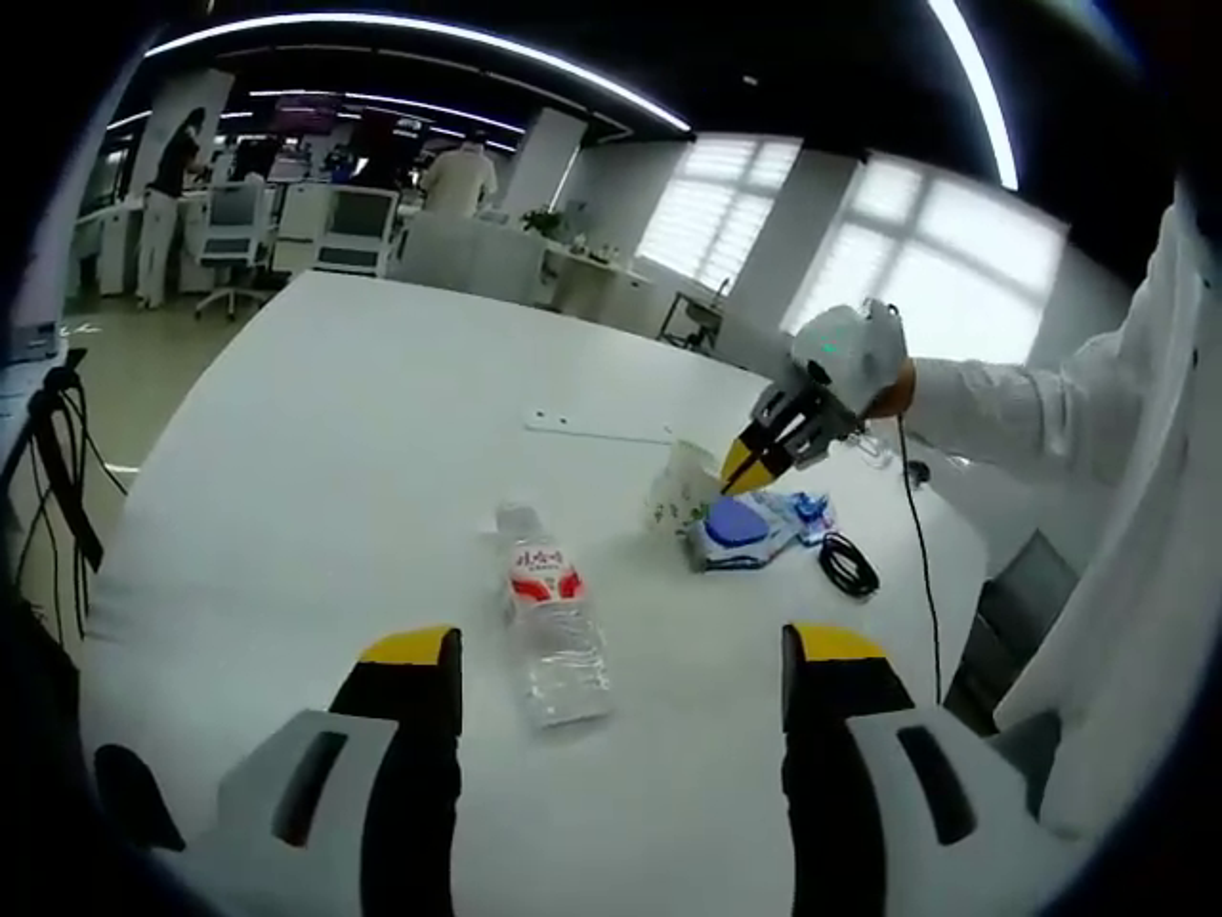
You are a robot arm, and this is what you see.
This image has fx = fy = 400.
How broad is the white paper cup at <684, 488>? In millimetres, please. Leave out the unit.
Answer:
54
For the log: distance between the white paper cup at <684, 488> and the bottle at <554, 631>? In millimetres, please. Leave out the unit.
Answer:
176
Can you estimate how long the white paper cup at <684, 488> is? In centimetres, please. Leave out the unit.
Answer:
8.4
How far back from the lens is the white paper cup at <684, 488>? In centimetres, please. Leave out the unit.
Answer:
35.2
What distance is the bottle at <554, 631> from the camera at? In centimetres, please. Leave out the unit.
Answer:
22.6
